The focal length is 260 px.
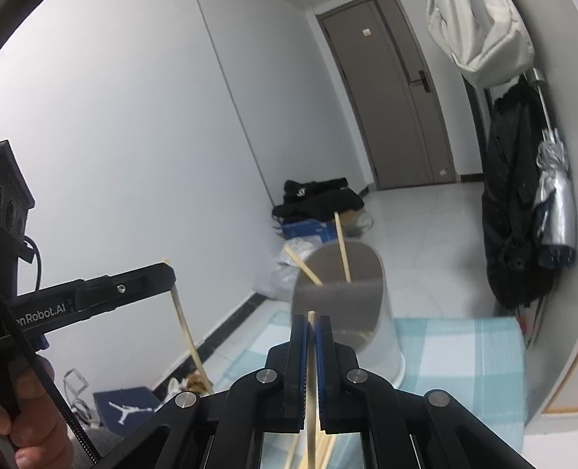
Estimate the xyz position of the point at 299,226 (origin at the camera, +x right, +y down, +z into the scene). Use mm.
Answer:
(56, -45, 1471)

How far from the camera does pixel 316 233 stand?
4.872 feet

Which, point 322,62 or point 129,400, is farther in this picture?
point 322,62

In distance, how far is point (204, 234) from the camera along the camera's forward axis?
1198 millimetres

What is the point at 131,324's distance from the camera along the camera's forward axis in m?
0.891

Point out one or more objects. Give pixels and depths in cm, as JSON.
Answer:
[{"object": "blue checked cloth", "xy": [458, 360], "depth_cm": 25.7}, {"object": "grey oval utensil holder", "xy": [339, 300], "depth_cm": 27.9}]

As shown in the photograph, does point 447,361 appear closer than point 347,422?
No

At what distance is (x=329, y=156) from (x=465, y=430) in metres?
2.228

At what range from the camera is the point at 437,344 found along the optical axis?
301 mm

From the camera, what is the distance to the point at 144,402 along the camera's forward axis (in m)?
0.724

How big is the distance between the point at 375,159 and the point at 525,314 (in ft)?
7.259

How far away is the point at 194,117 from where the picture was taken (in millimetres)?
1167

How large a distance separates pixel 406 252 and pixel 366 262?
4.006ft

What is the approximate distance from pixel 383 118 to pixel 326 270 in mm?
2438

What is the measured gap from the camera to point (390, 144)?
235.8 cm

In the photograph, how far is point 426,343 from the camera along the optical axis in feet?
1.020

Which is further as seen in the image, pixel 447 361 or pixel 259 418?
pixel 447 361

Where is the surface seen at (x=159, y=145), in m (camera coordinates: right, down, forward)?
(-0.586, -0.407, 1.031)
